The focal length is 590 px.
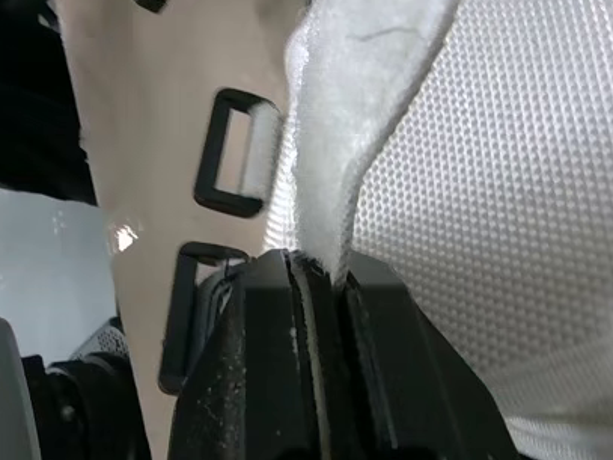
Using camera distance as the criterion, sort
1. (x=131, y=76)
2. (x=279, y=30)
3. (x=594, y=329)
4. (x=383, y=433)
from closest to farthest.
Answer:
(x=383, y=433), (x=594, y=329), (x=279, y=30), (x=131, y=76)

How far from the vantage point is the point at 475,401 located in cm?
6.5

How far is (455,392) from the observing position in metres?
0.06

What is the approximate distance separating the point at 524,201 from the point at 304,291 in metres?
0.06

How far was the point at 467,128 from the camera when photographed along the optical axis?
120mm

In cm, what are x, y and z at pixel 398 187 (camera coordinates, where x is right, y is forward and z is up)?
(1.9, 12.5, 0.9)

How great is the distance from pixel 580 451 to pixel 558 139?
0.185 ft

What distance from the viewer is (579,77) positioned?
11.1 cm

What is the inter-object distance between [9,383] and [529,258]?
0.905ft

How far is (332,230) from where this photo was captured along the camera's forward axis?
7.6cm

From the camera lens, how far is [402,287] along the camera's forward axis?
0.245 feet

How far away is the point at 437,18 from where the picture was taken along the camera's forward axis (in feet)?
0.21

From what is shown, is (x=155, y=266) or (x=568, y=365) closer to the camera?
(x=568, y=365)

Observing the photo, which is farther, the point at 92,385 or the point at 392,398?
the point at 92,385

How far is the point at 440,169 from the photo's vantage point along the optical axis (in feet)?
0.40

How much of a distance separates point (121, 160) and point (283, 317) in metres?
0.23

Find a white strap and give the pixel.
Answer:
[380, 26]

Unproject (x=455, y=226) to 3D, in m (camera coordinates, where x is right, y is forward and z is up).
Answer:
(0.029, 0.117, 0.001)
